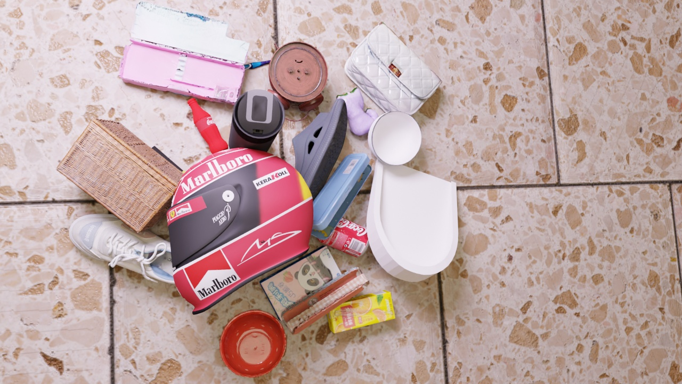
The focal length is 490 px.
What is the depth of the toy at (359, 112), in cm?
105.1
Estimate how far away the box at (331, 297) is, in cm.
96.5
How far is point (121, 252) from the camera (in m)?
0.845
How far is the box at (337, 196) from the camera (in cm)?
99.0
